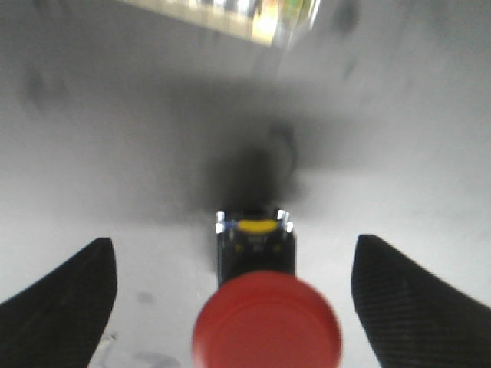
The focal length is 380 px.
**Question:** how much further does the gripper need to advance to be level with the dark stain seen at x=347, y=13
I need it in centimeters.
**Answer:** Looks like 6.6 centimeters.

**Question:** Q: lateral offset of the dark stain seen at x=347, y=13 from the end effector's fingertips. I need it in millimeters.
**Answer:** 46 millimeters to the right, approximately.

